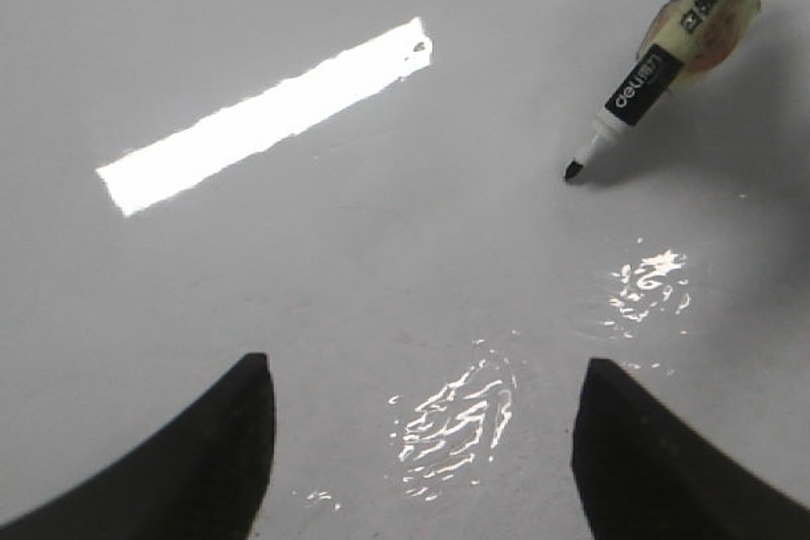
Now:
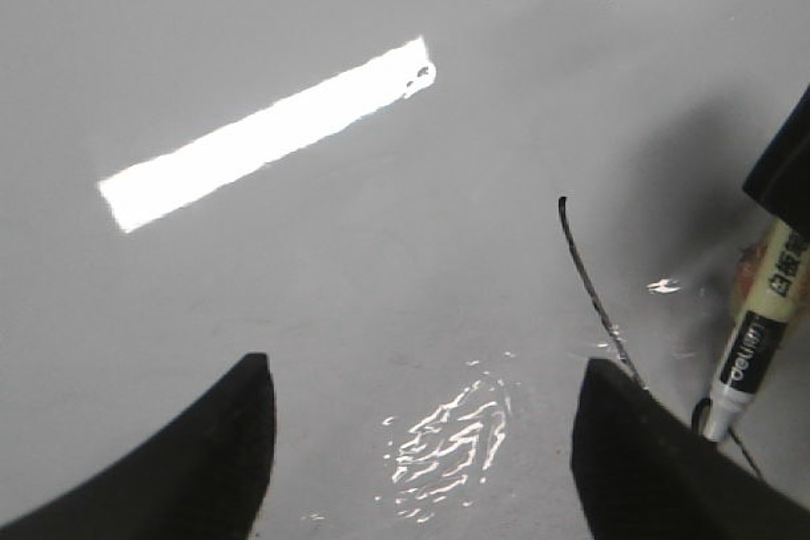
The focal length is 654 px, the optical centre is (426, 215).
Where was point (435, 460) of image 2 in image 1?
[442, 439]
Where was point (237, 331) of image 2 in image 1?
[240, 313]
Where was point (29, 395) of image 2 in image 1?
[33, 378]
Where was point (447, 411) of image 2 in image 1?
[453, 390]
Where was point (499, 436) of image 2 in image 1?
[506, 415]
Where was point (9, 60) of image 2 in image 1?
[7, 46]
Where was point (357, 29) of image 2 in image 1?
[355, 10]
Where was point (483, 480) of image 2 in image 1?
[491, 459]
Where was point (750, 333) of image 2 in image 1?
moved
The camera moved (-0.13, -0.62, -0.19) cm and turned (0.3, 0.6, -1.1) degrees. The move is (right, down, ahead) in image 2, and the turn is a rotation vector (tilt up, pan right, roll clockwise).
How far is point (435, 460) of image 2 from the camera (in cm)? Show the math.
Same point in image 1: (442, 439)
Lens distortion: small
Corrected for the turn = (442, 439) rotated by (-0.3, -0.6, 1.1) degrees = (431, 443)
Disparity in y = 443 - 460 = -17 px
Pixels from centre = 443 - 215 = 228 px
Depth = (focal length · move down - pixels from centre · move ahead) / disparity = (654 · (-0.62) - 228 · (-0.19)) / (-17) = (-405.48 - (-43.32)) / (-17) = -362.16 / (-17) = 21.3 cm
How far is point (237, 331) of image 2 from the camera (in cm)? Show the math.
Same point in image 1: (240, 313)
Lens distortion: small
Corrected for the turn = (240, 313) rotated by (-0.3, -0.6, 1.1) degrees = (231, 313)
Disparity in y = 313 - 331 = -18 px
Pixels from centre = 313 - 215 = 98 px
Depth = (focal length · move down - pixels from centre · move ahead) / disparity = (654 · (-0.62) - 98 · (-0.19)) / (-18) = (-405.48 - (-18.62)) / (-18) = -386.86 / (-18) = 21.5 cm
